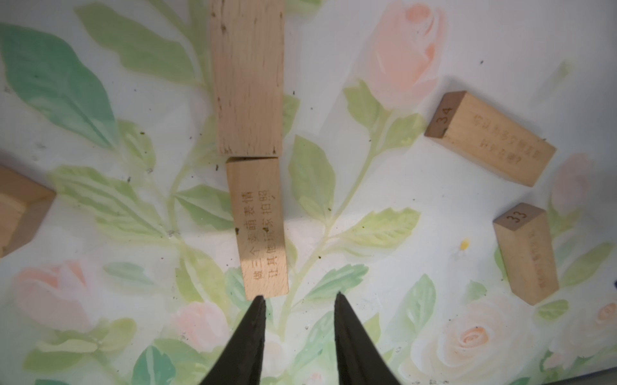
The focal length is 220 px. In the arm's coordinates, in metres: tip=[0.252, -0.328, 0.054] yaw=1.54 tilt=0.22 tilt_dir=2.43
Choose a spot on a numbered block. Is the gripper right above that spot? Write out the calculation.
Numbered block: pixel (254, 175)
Where the gripper would land: (292, 252)
Gap right in the image: about -0.019 m
Gap up in the image: about 0.051 m
Image right, in the arm's axes = (cos(yaw), sin(yaw)) = (cos(1.54), sin(1.54)) = (0.031, 1.000)
Image up, in the arm's axes = (-sin(yaw), cos(yaw)) = (-1.000, 0.031)
Move = gap right * image right + gap up * image up = -0.019 * (0.031, 1.000) + 0.051 * (-1.000, 0.031) = (-0.052, -0.017) m
New position = tip + move = (0.252, -0.328) + (-0.052, -0.017) = (0.200, -0.345) m
Distance to move = sqrt((-0.052)^2 + (-0.017)^2) = 0.055 m
Lined up (within 0.02 m)? 0.055 >= 0.02, so no
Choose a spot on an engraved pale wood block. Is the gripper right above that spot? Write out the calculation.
Engraved pale wood block: pixel (247, 24)
Where the gripper would land: (292, 252)
Gap right in the image: about -0.017 m
Gap up in the image: about 0.110 m
Image right, in the arm's axes = (cos(yaw), sin(yaw)) = (cos(1.54), sin(1.54)) = (0.031, 1.000)
Image up, in the arm's axes = (-sin(yaw), cos(yaw)) = (-1.000, 0.031)
Move = gap right * image right + gap up * image up = -0.017 * (0.031, 1.000) + 0.110 * (-1.000, 0.031) = (-0.111, -0.014) m
New position = tip + move = (0.252, -0.328) + (-0.111, -0.014) = (0.141, -0.342) m
Distance to move = sqrt((-0.111)^2 + (-0.014)^2) = 0.112 m
Lined up (within 0.02 m)? 0.112 >= 0.02, so no
